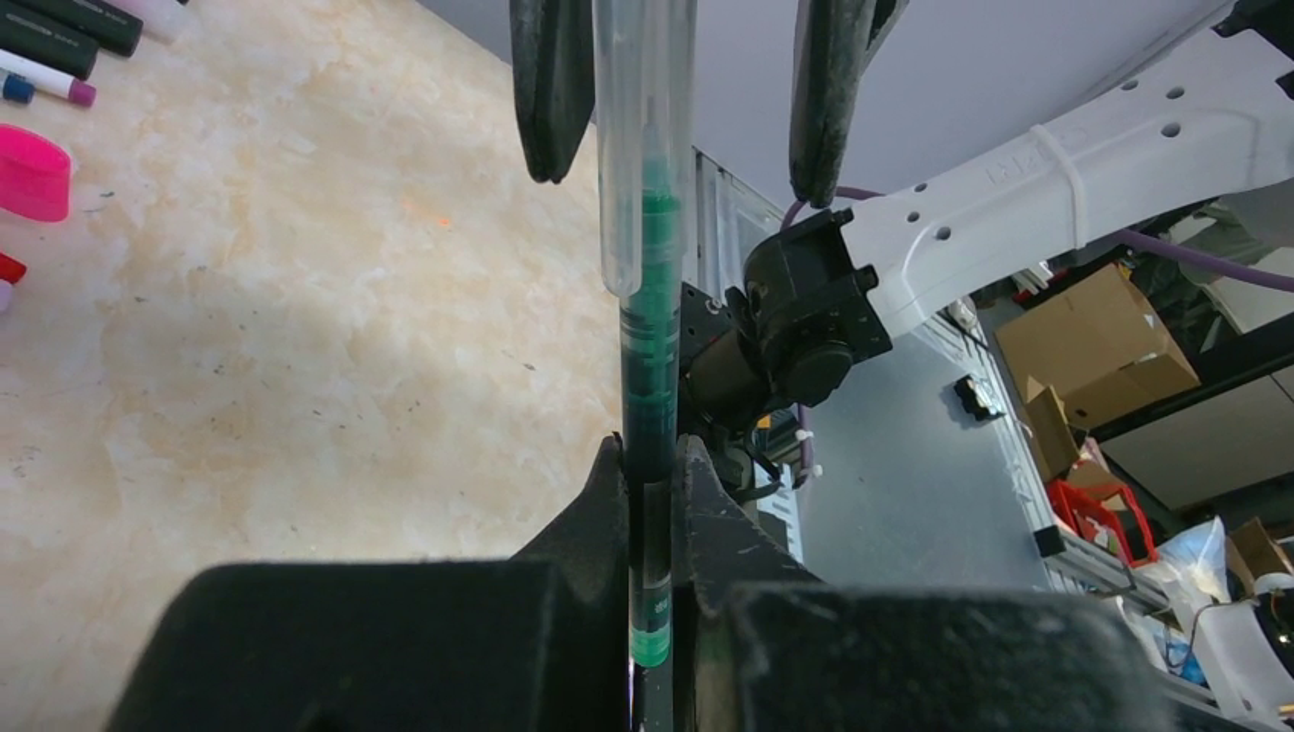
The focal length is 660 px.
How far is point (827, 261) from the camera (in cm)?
36.9
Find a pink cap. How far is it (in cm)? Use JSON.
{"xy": [34, 159], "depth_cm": 24.2}
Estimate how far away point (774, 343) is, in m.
0.37
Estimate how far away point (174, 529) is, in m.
0.24
